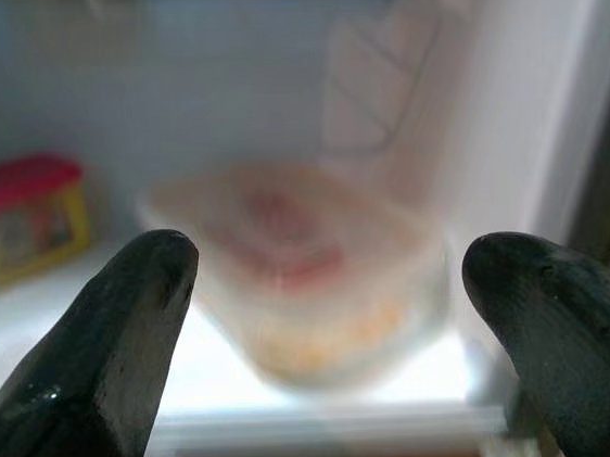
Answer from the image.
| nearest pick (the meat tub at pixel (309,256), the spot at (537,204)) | the spot at (537,204) |
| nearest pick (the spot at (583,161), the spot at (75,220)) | the spot at (583,161) |
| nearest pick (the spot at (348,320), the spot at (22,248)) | the spot at (348,320) |
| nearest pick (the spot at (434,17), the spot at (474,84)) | the spot at (474,84) |
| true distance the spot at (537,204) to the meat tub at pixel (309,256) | 131 millimeters |
